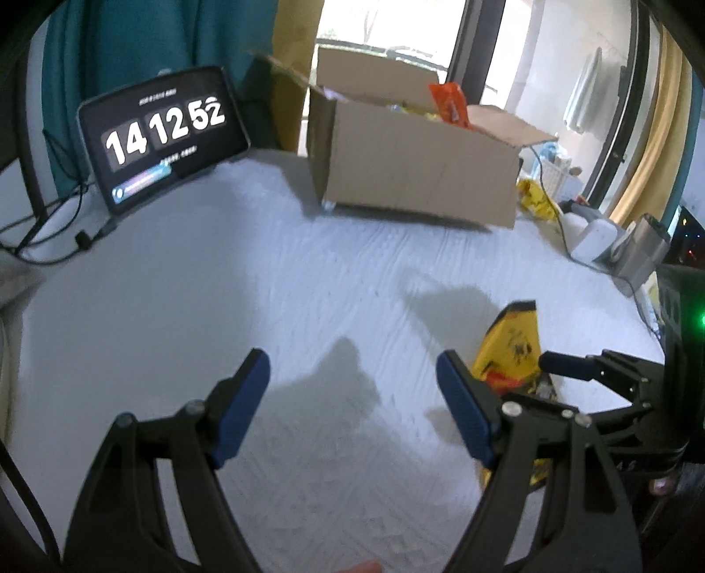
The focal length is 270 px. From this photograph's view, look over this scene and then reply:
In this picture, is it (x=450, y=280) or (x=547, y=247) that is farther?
(x=547, y=247)

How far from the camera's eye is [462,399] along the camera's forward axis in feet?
0.291

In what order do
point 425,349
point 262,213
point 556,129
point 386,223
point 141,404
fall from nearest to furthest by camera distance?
point 141,404 → point 425,349 → point 262,213 → point 386,223 → point 556,129

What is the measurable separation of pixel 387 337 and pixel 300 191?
0.229 meters

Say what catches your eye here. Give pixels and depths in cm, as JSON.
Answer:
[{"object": "clock", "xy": [162, 132], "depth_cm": 25.6}, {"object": "table", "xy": [264, 287], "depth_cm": 21.5}, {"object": "orange packet", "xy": [451, 105], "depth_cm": 33.6}, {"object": "open cardboard box", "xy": [419, 176], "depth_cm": 27.5}]

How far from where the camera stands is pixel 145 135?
237mm

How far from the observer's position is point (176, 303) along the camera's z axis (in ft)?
0.598

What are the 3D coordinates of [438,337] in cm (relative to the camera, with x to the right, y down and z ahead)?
(7.3, 4.3, 21.3)

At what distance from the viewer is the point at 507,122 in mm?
359

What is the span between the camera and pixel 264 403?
0.490ft

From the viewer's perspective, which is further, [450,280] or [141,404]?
[450,280]

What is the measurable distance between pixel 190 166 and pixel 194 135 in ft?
0.163

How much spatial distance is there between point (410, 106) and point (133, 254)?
0.517 meters

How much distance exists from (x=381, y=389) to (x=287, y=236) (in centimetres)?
17.3

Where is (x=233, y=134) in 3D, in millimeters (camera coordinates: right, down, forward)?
(-184, -239, 350)

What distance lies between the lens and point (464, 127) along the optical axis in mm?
343

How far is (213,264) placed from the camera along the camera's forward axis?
21.9 cm

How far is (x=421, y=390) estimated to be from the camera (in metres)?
0.176
